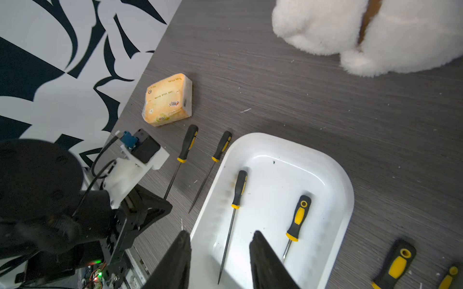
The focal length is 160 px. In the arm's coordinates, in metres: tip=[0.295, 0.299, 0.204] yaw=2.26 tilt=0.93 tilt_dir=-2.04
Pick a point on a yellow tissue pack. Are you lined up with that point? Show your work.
Yellow tissue pack: pixel (167, 96)
Going straight down, the gripper lands at: (281, 222)
Gap right in the image ≈ -0.229 m
Gap up in the image ≈ 0.260 m
Image right, in the arm's axes = (cos(yaw), sin(yaw)) = (cos(2.26), sin(2.26)) = (-0.636, 0.772)
Image up, in the arm's axes = (-sin(yaw), cos(yaw)) = (-0.772, -0.636)
Move = gap right × image right + gap up × image up = -0.229 × (-0.636, 0.772) + 0.260 × (-0.772, -0.636) = (-0.055, -0.342) m
Target = tip + move = (0.295, 0.299) + (-0.055, -0.342) = (0.240, -0.043) m
Length of the move = √((-0.055)² + (-0.342)²) = 0.346 m
Lined up (within 0.02 m)? 0.346 ≥ 0.02, so no
